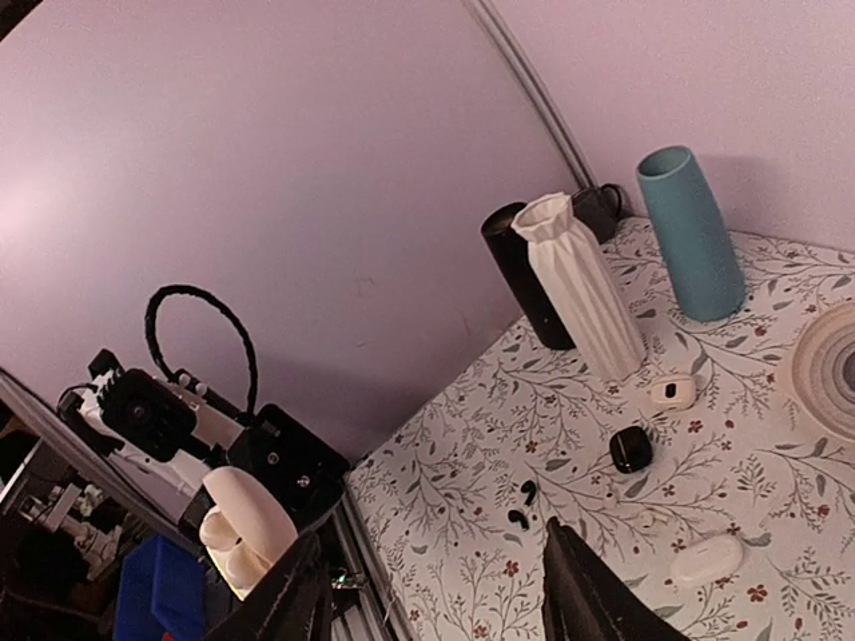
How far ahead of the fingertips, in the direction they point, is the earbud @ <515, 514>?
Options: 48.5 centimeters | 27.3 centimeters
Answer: 27.3 centimeters
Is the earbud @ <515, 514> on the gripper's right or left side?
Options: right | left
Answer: right
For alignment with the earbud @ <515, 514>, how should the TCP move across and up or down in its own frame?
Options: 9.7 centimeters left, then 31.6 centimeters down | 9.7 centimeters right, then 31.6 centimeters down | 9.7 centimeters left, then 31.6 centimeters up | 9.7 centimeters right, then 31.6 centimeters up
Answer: 9.7 centimeters right, then 31.6 centimeters down
